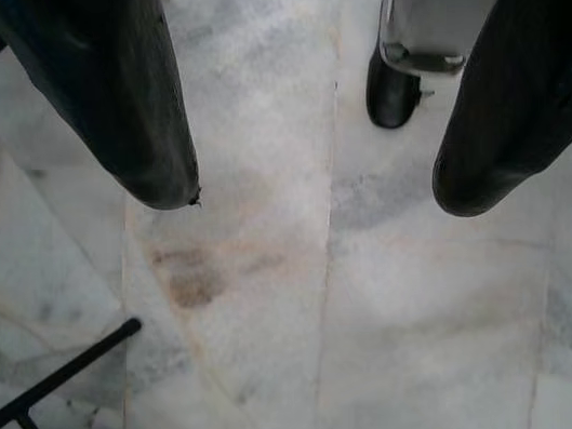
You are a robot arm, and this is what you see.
- How far away does the point at column 275, row 151 sit from the point where this was shot?
A: 209.4 centimetres
B: 115.1 centimetres
C: 34.8 centimetres
D: 63.3 centimetres
- D: 63.3 centimetres
- distance camera the point at column 243, row 81
A: 62.7 centimetres
B: 43.6 centimetres
- A: 62.7 centimetres
- Say which is nearer to the lens: the point at column 490, row 332 or the point at column 85, row 418.
A: the point at column 490, row 332
B: the point at column 85, row 418
- A: the point at column 490, row 332
